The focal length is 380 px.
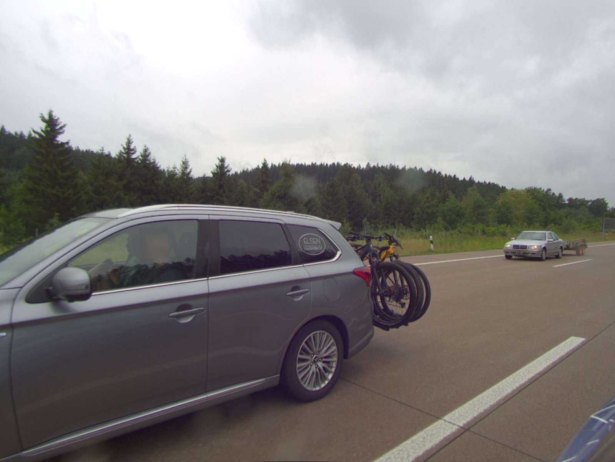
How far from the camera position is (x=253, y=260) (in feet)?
10.1

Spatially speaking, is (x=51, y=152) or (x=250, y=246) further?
(x=51, y=152)

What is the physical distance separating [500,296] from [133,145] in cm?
5066

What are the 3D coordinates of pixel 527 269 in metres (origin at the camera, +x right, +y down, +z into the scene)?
(7.81, 1.32, 13.84)

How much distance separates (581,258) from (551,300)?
14.2 m

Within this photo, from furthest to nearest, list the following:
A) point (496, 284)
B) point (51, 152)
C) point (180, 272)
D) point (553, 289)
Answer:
point (51, 152), point (496, 284), point (553, 289), point (180, 272)

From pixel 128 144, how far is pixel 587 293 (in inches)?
2043

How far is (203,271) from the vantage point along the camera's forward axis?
4.05m

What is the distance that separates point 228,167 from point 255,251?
58.0 m

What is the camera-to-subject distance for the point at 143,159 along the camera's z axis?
172 feet

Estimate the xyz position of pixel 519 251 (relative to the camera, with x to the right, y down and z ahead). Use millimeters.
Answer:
(10433, 986, 19121)

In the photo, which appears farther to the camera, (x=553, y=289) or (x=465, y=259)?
(x=465, y=259)

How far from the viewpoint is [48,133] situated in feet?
117

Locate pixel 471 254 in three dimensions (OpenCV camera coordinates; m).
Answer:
(8.99, 1.24, 21.34)

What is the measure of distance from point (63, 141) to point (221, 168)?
24.9 meters

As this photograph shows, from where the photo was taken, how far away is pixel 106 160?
44383mm

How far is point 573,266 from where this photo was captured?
609 inches

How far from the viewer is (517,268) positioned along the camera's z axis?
14.4m

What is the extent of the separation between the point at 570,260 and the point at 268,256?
1932cm

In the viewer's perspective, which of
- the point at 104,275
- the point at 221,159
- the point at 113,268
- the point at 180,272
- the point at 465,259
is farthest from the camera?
the point at 221,159

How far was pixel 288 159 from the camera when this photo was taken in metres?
50.4

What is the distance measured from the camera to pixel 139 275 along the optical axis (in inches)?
113

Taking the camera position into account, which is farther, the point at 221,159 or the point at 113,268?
the point at 221,159
